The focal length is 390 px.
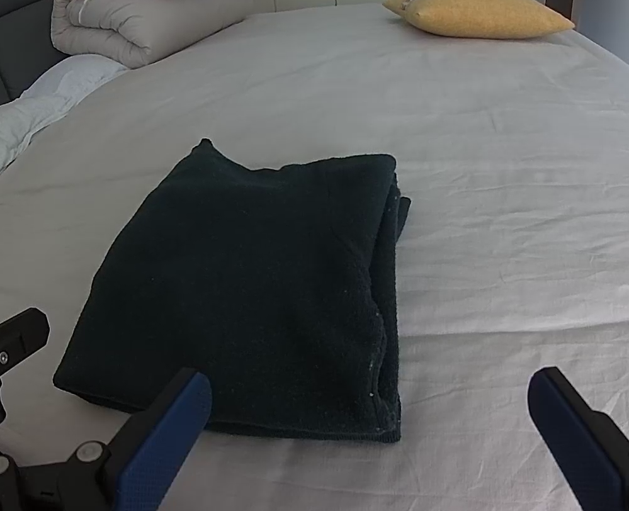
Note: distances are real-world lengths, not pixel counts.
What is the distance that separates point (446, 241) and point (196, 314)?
19.2 centimetres

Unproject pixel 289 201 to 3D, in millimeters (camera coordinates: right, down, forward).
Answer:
(-19, -41, 294)

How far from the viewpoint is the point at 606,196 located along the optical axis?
0.298 metres

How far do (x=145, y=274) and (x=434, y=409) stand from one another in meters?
0.205

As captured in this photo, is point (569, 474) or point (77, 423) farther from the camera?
point (77, 423)

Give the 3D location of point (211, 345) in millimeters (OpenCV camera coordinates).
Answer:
(-58, 49, 206)

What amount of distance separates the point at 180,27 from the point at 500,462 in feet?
4.444

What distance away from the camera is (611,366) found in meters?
0.182

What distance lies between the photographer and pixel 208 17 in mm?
1143

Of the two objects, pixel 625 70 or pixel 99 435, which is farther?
pixel 625 70

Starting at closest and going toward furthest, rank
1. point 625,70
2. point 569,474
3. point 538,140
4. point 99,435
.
point 569,474 → point 99,435 → point 538,140 → point 625,70

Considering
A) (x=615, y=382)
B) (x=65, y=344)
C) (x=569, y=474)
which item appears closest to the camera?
(x=569, y=474)

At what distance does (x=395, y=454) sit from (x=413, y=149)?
12.59 inches

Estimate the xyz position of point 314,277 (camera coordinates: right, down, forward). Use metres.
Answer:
(0.000, 0.013, 0.232)

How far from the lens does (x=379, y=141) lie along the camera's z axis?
426 mm

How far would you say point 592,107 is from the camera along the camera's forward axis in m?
0.445

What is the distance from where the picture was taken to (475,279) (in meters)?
0.257

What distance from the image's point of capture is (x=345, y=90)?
0.566 metres

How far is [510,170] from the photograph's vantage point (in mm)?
350

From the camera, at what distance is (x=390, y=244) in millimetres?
245

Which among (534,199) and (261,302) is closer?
(261,302)

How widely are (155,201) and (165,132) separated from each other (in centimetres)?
29.9

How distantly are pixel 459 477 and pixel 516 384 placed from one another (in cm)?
6.6
